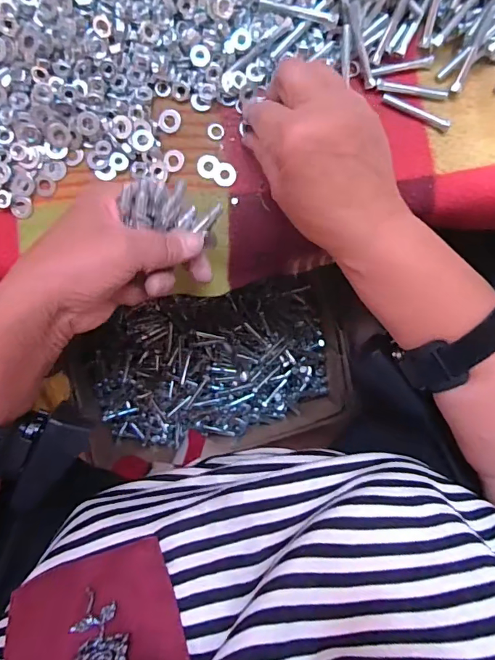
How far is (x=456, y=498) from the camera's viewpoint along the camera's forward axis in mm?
301

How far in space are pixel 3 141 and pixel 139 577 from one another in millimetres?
317

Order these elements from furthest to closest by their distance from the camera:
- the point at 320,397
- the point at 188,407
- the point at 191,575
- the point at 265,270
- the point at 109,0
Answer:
the point at 320,397 > the point at 188,407 > the point at 265,270 > the point at 109,0 > the point at 191,575

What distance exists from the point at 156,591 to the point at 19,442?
12.2 cm

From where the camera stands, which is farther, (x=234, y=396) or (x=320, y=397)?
(x=320, y=397)

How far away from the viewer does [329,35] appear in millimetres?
335

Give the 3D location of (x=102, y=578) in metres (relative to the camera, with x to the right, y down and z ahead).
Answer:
(-0.083, 0.142, 0.254)

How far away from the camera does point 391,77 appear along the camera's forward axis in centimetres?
35.2

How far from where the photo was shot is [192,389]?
65.0 cm

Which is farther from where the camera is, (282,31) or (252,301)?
(252,301)

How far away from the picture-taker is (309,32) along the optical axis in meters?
0.334

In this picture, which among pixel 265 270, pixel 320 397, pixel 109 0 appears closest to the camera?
pixel 109 0

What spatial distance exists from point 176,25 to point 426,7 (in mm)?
187

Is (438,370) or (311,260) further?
(311,260)

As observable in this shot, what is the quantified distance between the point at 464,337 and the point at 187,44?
11.26 inches

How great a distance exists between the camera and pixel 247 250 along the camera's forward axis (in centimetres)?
36.8

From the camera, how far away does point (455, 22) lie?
0.338 m

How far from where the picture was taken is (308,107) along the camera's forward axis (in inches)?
10.63

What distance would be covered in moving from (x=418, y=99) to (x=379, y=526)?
317 mm

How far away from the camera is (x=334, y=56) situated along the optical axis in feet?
1.089

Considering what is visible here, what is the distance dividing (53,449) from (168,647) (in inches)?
5.24

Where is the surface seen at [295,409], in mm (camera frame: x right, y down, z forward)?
(78, 128, 716)

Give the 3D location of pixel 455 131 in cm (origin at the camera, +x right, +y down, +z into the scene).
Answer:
(16.8, -16.0, 35.9)
